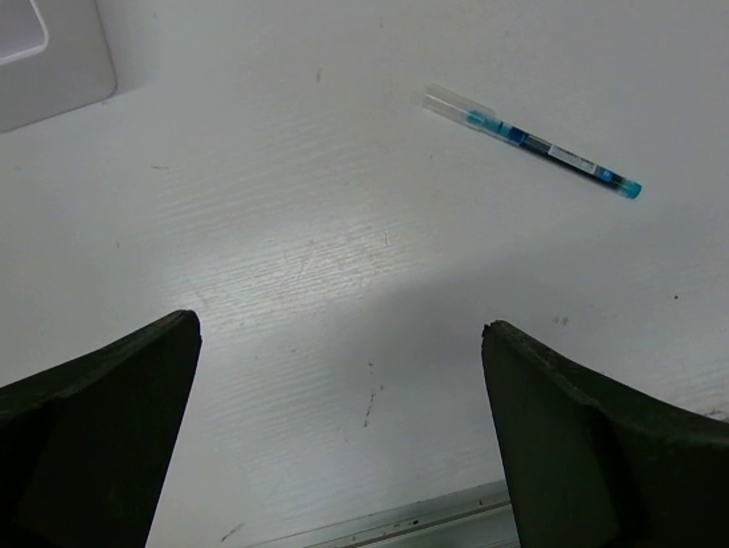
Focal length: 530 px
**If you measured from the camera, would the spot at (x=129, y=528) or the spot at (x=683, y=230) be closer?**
The spot at (x=129, y=528)

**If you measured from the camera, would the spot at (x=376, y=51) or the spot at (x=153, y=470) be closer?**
The spot at (x=153, y=470)

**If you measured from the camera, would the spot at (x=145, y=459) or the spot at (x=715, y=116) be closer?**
The spot at (x=145, y=459)

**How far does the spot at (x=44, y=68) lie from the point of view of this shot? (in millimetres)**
278 mm

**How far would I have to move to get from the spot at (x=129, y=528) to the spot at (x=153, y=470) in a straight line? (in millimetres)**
14 mm

